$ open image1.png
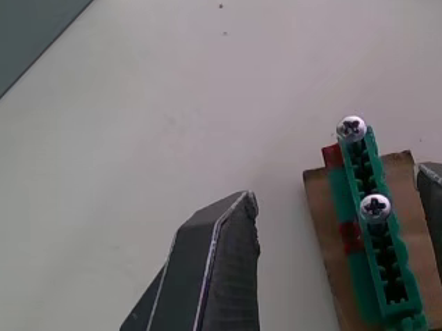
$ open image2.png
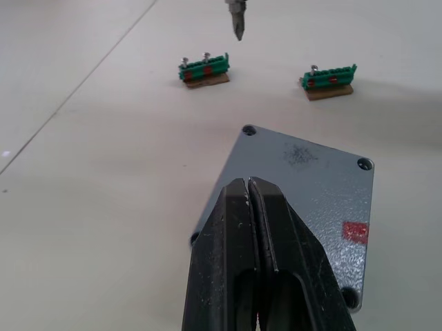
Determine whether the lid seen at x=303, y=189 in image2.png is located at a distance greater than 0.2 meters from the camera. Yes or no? No
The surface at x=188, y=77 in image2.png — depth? ~0.249 meters
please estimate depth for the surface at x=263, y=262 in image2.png ~0.062 meters
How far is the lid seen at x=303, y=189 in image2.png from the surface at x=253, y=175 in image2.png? ~0.025 meters
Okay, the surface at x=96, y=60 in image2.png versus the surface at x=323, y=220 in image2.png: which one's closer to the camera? The surface at x=323, y=220 in image2.png
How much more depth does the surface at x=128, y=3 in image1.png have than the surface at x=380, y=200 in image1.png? ~0.063 meters
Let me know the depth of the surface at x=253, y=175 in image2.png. ~0.134 meters
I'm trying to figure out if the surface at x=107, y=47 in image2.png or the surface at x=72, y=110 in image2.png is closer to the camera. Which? The surface at x=72, y=110 in image2.png
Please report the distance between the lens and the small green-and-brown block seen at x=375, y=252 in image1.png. ~0.104 meters
